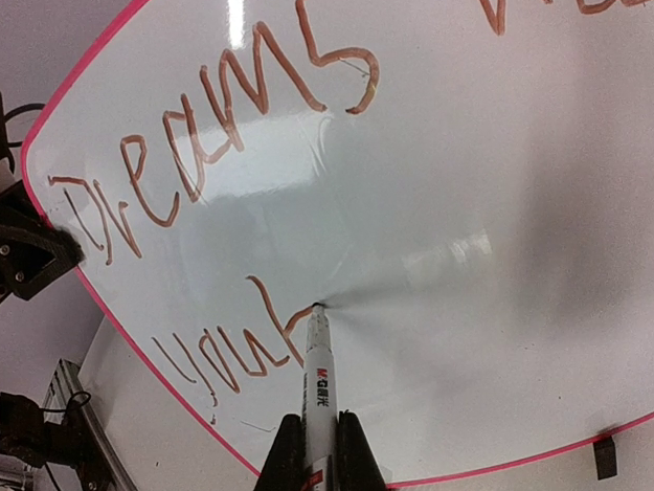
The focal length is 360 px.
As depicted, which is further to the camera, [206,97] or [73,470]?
[73,470]

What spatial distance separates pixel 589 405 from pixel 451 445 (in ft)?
0.270

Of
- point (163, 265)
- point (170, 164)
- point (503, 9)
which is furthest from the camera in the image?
point (163, 265)

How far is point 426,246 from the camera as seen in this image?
0.413 feet

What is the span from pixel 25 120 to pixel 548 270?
673 mm

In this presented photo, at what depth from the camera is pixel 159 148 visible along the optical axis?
0.424 feet

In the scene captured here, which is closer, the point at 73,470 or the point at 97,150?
the point at 97,150

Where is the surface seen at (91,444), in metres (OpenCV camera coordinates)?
(-0.343, 0.291, 0.393)

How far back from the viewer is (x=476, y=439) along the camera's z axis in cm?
17.2

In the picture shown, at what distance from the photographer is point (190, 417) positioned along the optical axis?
35.2 centimetres

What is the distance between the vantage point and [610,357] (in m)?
0.130

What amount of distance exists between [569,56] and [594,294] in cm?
9.3

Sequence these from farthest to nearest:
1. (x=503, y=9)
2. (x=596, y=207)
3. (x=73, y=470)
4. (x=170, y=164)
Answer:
1. (x=73, y=470)
2. (x=170, y=164)
3. (x=596, y=207)
4. (x=503, y=9)

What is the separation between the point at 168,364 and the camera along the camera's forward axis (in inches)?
7.58

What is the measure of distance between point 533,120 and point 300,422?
11.3cm

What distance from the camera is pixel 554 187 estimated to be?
0.106 m

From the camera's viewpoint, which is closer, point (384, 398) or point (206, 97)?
point (206, 97)

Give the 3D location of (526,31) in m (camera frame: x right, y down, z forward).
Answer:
(0.061, -0.065, 0.085)

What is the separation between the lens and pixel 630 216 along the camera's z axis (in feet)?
0.335

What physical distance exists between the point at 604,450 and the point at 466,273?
0.151 m

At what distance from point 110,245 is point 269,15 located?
0.431 ft

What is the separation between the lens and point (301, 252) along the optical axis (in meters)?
0.138

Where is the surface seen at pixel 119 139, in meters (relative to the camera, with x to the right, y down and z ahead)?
(-0.087, -0.045, 0.131)
